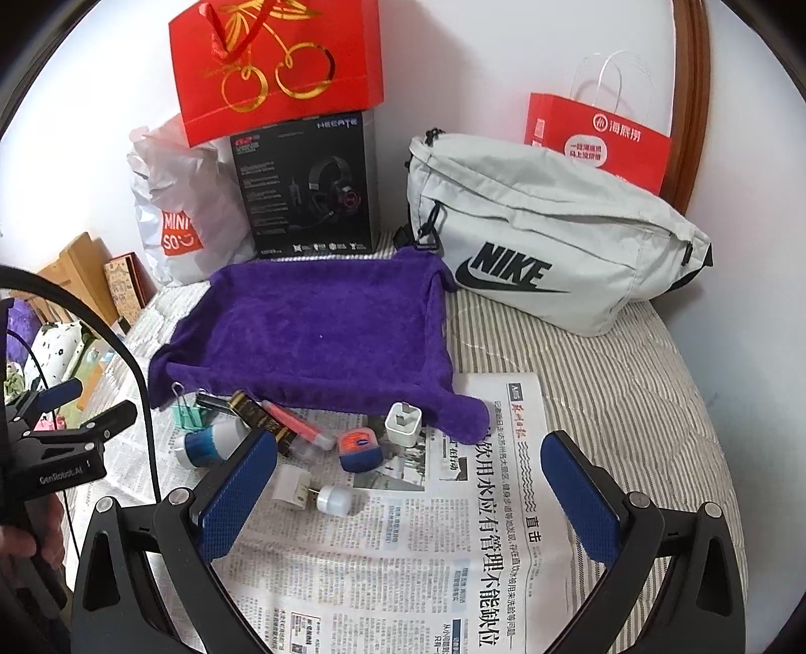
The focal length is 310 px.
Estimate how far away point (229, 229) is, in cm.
42.4
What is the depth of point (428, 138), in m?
0.334
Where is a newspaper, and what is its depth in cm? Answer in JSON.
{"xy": [449, 555], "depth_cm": 18.8}
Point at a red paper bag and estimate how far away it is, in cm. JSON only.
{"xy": [608, 142], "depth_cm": 30.4}
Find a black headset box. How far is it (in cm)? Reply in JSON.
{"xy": [306, 173], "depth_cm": 38.3}
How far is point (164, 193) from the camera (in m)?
0.294
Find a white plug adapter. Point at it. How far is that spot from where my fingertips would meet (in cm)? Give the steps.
Where the fingertips would meet: at (412, 428), depth ≈ 12.9 cm
White plug adapter: at (404, 421), depth ≈ 25.2 cm
Forward = object depth - fingertip depth = 25.2 - 12.9 = 12.3 cm
Right of the fingertips ≈ -0.6 cm
Down from the fingertips ≈ 2.8 cm
Total distance = sqrt(forward^2 + right^2 + down^2) = sqrt(12.3^2 + (-0.6)^2 + 2.8^2) = 12.6 cm
